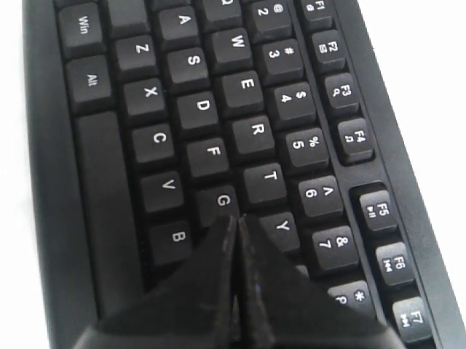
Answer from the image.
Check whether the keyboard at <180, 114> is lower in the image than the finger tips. no
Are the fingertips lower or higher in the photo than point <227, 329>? higher
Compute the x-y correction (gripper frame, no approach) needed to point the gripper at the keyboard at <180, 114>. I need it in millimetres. 21 mm left, then 42 mm up
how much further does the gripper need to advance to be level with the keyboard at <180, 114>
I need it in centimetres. ~3 cm
